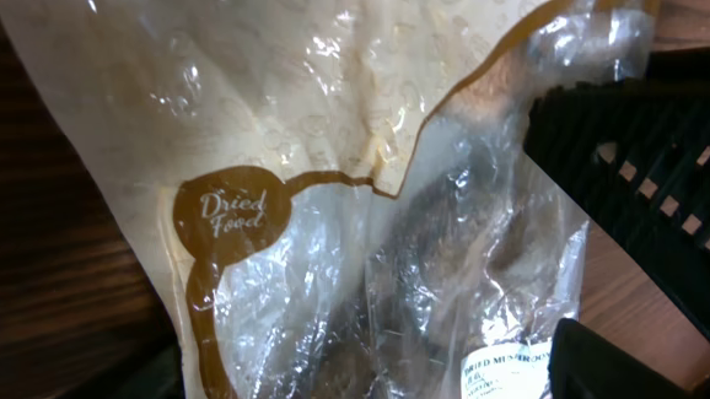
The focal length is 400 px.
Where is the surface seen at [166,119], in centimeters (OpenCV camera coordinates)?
(-3.4, -1.4, 7.3)

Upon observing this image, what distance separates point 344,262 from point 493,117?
0.06 m

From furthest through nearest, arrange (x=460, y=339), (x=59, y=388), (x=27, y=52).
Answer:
(x=460, y=339)
(x=59, y=388)
(x=27, y=52)

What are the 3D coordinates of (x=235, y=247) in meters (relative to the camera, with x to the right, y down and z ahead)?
(-0.025, 0.010, 0.086)

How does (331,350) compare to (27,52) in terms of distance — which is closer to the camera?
(27,52)

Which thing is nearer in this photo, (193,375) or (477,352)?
(193,375)

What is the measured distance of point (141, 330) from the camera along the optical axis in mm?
92

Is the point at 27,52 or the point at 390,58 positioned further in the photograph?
the point at 390,58

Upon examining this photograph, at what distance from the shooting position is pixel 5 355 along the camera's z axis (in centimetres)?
8.1

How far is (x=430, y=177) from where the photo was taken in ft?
0.35

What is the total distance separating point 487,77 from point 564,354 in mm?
67

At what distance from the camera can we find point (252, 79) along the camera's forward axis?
76 mm

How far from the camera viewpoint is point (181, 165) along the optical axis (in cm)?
7.7

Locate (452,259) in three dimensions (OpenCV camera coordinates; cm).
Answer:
(2.9, 1.8, 11.7)

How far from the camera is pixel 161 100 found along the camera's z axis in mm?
71

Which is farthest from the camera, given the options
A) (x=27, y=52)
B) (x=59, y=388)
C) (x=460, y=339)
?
(x=460, y=339)

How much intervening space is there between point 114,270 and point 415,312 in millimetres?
77

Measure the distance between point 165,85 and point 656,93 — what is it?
0.297 feet

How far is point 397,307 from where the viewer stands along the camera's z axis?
0.373 ft

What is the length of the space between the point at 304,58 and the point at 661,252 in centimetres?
8.3

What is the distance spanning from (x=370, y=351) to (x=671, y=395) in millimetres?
74

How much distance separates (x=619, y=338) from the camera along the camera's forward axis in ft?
0.75

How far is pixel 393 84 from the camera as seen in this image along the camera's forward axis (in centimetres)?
9.1
